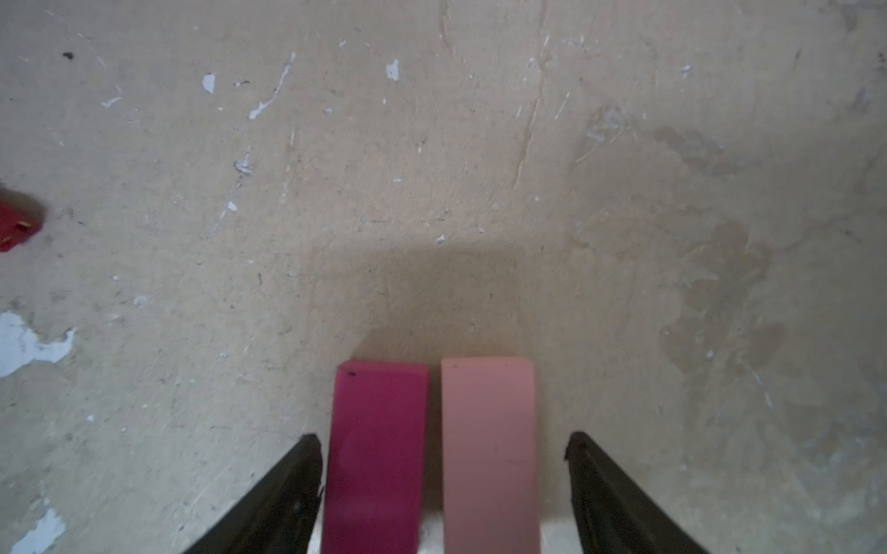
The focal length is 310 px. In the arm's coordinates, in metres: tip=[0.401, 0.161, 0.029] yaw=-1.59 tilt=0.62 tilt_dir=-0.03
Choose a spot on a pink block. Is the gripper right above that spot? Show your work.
Pink block: at (380, 400)
Spot straight below the gripper: (439, 453)
Offset right in the picture: about -0.017 m
Offset up in the picture: about 0.016 m
Picture right, in the arm's axes = (cos(yaw), sin(yaw)) = (cos(-1.59), sin(-1.59)) = (-0.019, -1.000)
Picture up, in the arm's axes = (-sin(yaw), cos(yaw)) = (1.000, -0.019)
Move = offset right * picture right + offset up * picture up = -0.017 * (-0.019, -1.000) + 0.016 * (1.000, -0.019) = (0.016, 0.017) m
New position = tip + move = (0.401, 0.161) + (0.016, 0.017) = (0.417, 0.178) m
Length of the move = sqrt(0.016^2 + 0.017^2) = 0.023 m
Lined up (within 0.02 m)? 0.023 >= 0.02, so no
